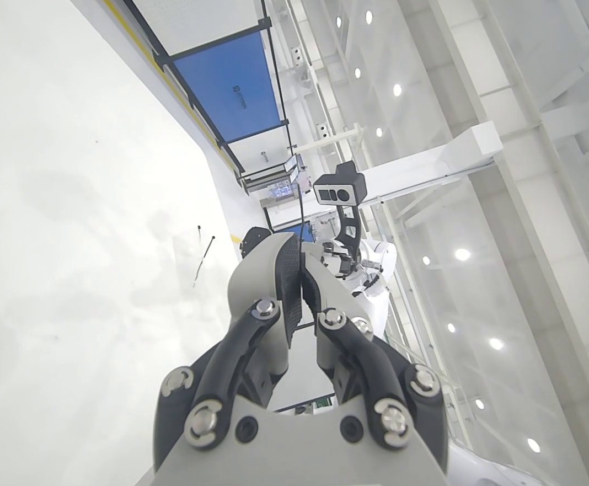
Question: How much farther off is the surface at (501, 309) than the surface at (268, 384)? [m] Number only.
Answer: 3.13

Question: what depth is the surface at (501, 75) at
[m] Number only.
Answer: 2.62

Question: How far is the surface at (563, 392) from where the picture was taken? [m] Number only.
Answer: 2.69

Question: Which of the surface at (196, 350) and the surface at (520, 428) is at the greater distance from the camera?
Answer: surface at (520, 428)

